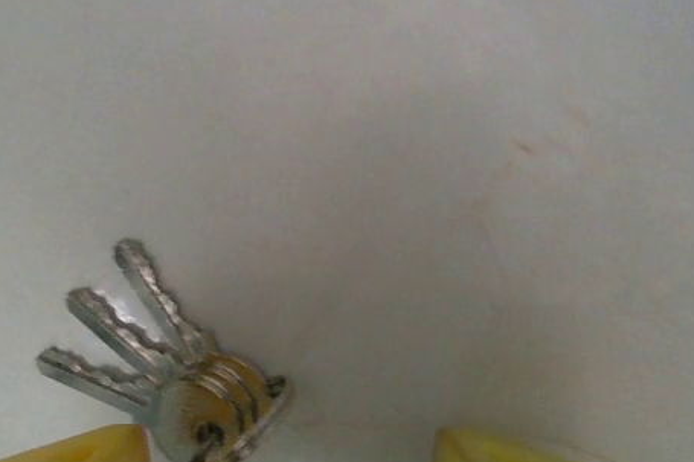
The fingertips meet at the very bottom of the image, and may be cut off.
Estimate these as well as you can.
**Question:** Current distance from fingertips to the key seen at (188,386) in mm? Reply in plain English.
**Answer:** The gap from the gripper tips to the key seen at (188,386) is around 20 millimeters.

